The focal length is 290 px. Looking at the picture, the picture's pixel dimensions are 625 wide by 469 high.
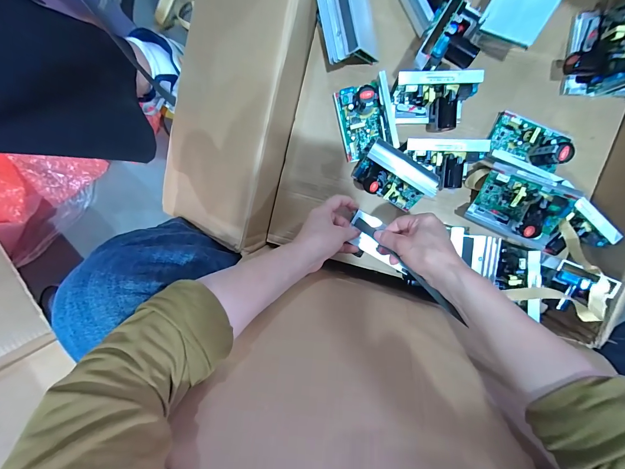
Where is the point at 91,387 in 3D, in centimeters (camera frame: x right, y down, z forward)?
(-13.6, 9.4, 17.6)

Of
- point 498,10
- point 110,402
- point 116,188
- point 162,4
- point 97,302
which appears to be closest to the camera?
point 110,402

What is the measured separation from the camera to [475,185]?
46.4 cm

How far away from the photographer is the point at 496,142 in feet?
1.494

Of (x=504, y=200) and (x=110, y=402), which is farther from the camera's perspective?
(x=504, y=200)

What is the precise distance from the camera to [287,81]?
424 mm

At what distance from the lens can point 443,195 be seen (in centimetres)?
48.9

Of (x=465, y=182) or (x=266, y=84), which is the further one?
(x=465, y=182)

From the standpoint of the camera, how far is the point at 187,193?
0.520 m

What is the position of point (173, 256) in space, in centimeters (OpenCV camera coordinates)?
(-16.5, 2.7, 34.1)

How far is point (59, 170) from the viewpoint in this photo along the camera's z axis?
0.683m

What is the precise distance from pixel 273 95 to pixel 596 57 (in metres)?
0.468

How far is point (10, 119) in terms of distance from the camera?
0.315 metres

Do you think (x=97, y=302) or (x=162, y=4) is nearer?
(x=97, y=302)

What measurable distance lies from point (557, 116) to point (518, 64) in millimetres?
107

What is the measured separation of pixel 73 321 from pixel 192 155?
331mm

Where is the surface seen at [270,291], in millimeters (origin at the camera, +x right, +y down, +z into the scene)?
(-45, 61, 311)

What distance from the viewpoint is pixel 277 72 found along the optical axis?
0.390 metres

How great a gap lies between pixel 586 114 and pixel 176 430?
2.230 ft

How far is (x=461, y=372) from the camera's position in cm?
32.6

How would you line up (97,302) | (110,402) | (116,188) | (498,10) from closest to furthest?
(110,402), (97,302), (498,10), (116,188)

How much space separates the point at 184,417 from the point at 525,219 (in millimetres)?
467

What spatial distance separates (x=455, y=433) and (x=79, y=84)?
0.592 m
